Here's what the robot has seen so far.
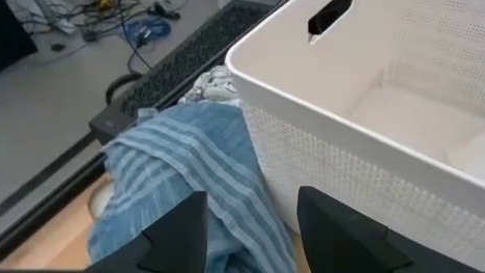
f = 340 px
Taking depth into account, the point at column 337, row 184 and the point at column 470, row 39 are 29.4cm apart.
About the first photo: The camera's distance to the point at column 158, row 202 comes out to 28.3cm.
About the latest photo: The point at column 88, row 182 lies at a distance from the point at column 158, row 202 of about 21.8cm.
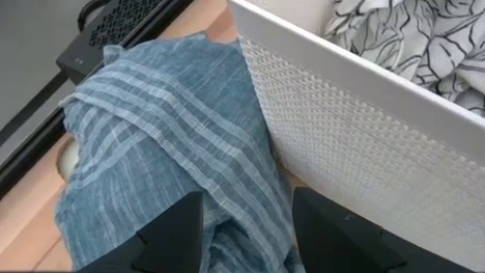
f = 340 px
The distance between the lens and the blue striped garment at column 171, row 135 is 24.3cm.
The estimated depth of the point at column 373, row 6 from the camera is 23.1cm.
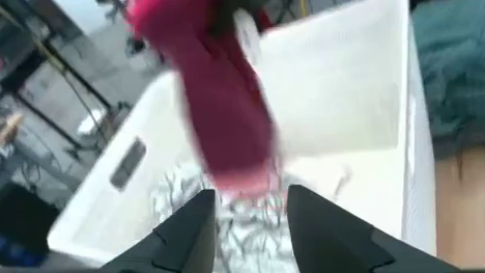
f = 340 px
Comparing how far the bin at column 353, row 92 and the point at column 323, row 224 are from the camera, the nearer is the point at column 323, row 224.
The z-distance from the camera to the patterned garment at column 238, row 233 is 40.9cm.
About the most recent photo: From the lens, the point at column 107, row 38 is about 386.7cm away.
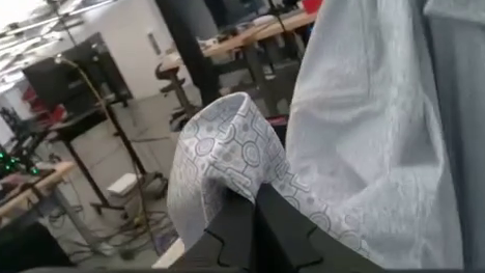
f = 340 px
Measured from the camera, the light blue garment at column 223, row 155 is 10.6cm away.
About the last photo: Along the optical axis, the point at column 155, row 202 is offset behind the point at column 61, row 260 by 53.0cm.
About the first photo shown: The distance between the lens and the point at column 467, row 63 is 41.8cm.
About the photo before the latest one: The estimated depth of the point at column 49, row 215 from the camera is 260.2cm.
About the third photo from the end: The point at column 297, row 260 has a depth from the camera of 28.4cm.
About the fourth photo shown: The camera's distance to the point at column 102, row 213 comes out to 295.4cm.
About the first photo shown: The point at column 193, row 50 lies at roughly 92.2cm from the camera.
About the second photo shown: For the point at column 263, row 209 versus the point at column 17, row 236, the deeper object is the point at column 17, row 236.
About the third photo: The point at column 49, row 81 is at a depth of 331.9cm.
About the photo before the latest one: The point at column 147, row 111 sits 50.5cm from the camera.
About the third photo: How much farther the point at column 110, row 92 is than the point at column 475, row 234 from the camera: 326.6cm.
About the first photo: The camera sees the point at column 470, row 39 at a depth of 40.0cm.
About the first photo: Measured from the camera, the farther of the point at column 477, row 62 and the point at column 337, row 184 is the point at column 477, row 62.
